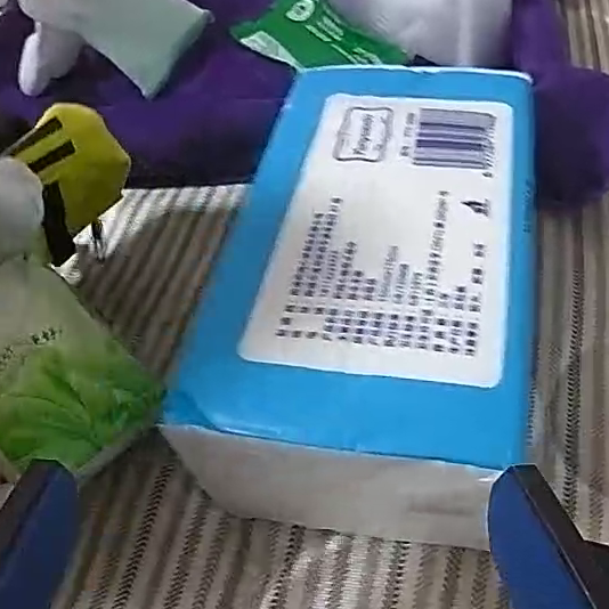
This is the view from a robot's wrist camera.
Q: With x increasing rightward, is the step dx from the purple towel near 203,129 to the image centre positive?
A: yes
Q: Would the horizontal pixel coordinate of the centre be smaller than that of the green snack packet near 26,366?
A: no
